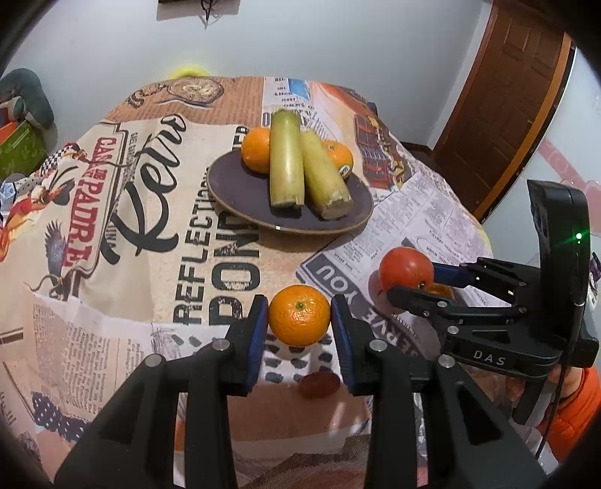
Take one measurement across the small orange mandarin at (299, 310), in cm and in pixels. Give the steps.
Actual size ≈ 3.3 cm
Edge pixels: (299, 284), (299, 348)
Apparent size = 348 - 284 = 64 px
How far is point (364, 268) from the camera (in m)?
0.216
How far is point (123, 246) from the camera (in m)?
0.174
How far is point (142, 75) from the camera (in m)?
0.727
